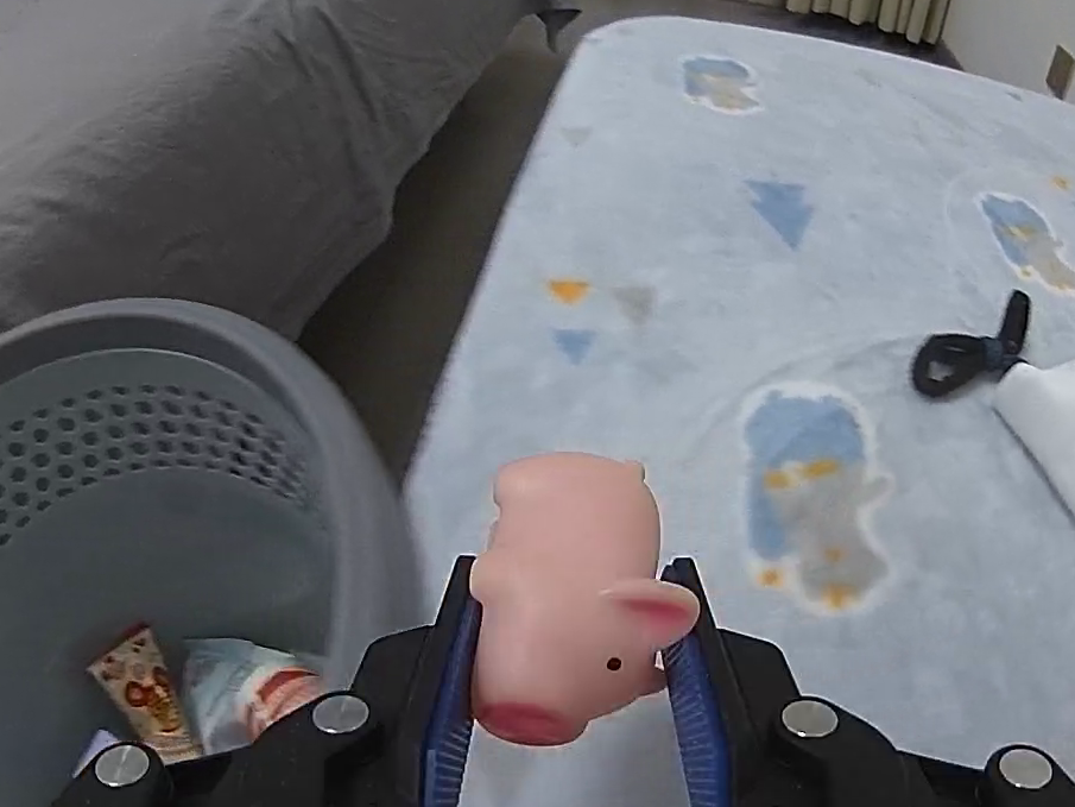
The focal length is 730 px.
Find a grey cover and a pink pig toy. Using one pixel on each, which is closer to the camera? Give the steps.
Grey cover: pixel (99, 100), depth ≈ 38.7 cm
Pink pig toy: pixel (568, 605), depth ≈ 9.8 cm
Comparison: 9.8 < 38.7
Closer to the camera: pink pig toy
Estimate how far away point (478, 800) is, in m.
0.158
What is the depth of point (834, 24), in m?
1.720
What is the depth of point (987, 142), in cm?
40.5
